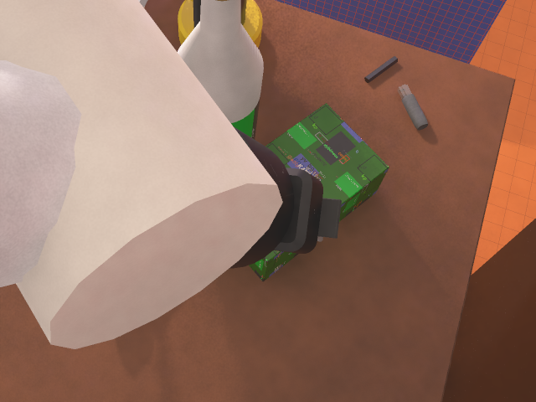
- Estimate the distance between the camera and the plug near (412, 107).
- 787 mm
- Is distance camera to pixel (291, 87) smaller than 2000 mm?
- yep
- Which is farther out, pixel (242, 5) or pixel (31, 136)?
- pixel (242, 5)
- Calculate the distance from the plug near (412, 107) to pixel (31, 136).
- 649 mm
